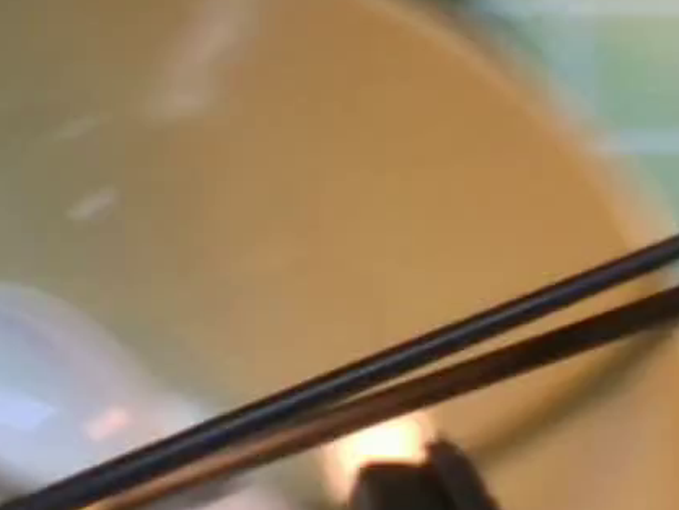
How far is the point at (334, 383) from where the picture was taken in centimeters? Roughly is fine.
32
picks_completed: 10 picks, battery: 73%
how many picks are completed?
10 picks
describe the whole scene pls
Two long, dark, thin rods run diagonally across the lower part of a blurry view. Behind them is a big tan surface with a curved edge, plus a glossy whitish object on the left and a pale green background at the top right. There's also a bright glow and a dark shape near the bottom.
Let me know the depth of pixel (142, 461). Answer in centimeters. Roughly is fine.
32
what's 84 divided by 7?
12
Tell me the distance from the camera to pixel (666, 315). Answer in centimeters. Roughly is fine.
28
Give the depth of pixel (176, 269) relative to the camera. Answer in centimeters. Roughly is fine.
34
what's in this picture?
A blurry close-up of two thin dark rods crossing in front of a large rounded tan surface, with a shiny pale object at the left.
